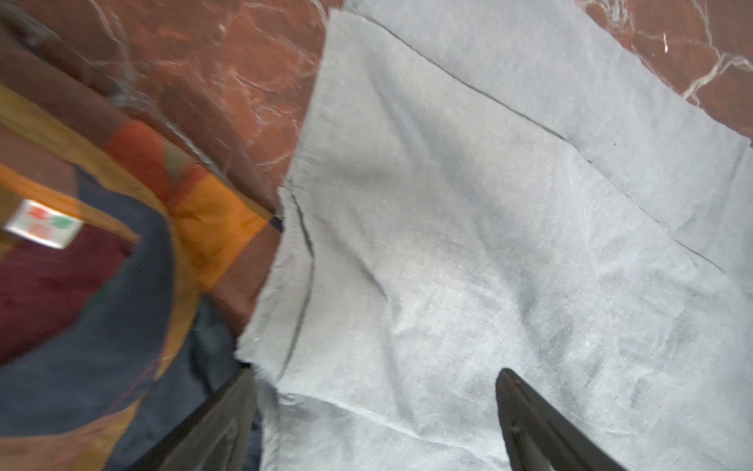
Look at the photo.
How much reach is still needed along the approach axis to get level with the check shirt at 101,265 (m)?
I'd say 0.037 m.
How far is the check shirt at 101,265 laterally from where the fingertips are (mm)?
Around 117 mm to the left.
